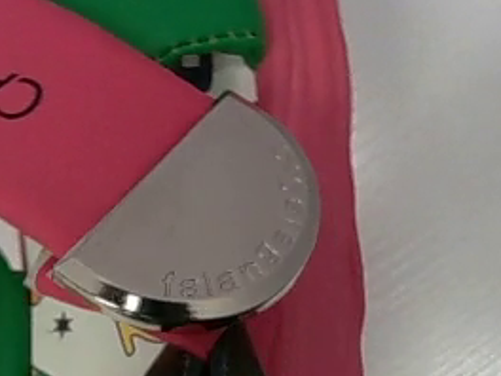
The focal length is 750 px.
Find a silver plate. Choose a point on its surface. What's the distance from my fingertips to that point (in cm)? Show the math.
Where the fingertips would meet: at (212, 338), depth ≈ 14.9 cm
Silver plate: at (198, 226), depth ≈ 13.0 cm
Forward = object depth − fingertip depth = 13.0 − 14.9 = -1.9 cm
Right of the fingertips ≈ -0.2 cm
Down from the fingertips ≈ -2.2 cm
Total distance = √(forward² + right² + down²) = √((-1.9)² + (-0.2)² + (-2.2)²) = 2.9 cm
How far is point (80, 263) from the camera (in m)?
0.12
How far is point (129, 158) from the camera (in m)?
0.14
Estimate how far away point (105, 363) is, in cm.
17.6
